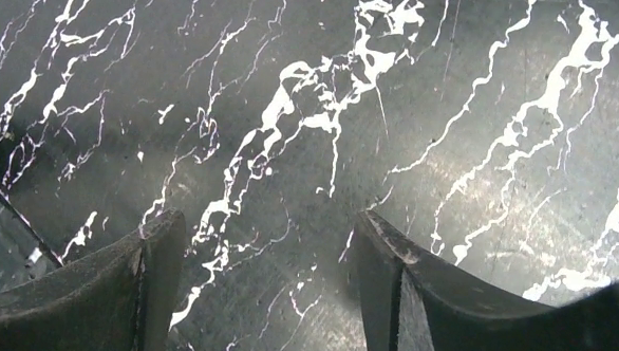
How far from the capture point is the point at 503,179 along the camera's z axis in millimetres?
256

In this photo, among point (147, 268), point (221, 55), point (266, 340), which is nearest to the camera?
point (147, 268)

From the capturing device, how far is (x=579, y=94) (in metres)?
0.253

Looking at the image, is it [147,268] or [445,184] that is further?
[445,184]

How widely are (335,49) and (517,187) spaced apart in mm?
137

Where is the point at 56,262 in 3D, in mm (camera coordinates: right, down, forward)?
(-185, 64, 328)

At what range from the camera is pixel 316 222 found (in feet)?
0.917

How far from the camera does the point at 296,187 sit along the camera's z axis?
0.287 metres

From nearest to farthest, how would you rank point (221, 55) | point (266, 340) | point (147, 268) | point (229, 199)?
point (147, 268)
point (266, 340)
point (229, 199)
point (221, 55)

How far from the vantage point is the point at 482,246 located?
0.831 ft

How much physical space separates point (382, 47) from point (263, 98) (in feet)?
0.274

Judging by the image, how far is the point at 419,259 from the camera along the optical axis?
9.9 centimetres

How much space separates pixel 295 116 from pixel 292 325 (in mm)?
128

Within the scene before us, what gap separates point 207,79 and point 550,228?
0.231 m

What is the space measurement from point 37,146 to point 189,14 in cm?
15.8

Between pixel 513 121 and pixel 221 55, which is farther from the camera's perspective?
pixel 221 55

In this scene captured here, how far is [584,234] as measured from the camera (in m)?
0.242

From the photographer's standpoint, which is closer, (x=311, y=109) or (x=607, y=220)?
(x=607, y=220)

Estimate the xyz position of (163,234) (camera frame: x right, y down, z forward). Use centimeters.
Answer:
(-3.8, 1.5, 11.9)

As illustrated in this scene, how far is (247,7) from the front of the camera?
318mm

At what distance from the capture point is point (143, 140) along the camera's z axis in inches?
12.70

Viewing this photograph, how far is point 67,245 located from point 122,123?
0.319 feet

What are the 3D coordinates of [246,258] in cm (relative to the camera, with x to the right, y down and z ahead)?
(-4.0, 5.2, 28.7)
